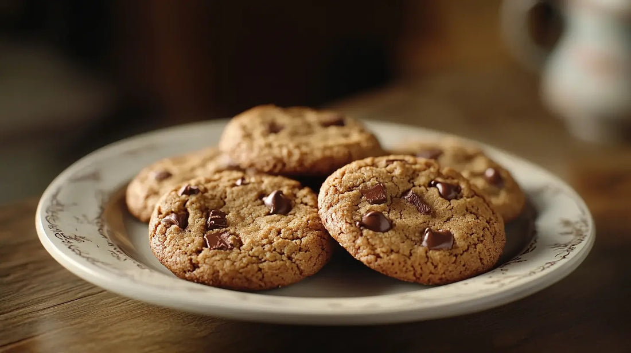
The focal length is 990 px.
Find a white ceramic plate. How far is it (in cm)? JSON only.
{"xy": [319, 298], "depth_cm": 38.0}
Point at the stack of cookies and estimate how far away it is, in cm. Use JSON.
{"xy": [322, 203], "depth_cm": 39.7}
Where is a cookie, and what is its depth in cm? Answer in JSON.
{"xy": [411, 219], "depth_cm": 39.5}
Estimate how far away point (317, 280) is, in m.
0.399
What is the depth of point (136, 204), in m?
0.451
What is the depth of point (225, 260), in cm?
38.1
